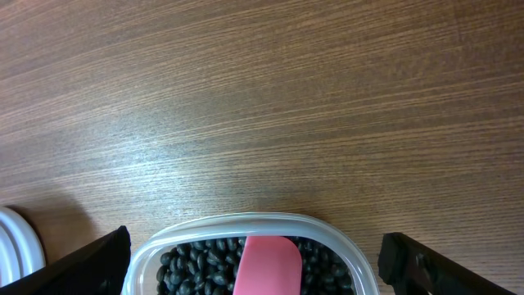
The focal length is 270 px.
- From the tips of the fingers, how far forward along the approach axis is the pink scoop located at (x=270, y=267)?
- 3 cm from the fingertips.
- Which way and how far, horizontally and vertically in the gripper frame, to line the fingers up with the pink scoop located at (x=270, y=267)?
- Move 1 cm right and 5 cm down.
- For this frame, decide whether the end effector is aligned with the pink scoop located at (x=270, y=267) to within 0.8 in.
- no
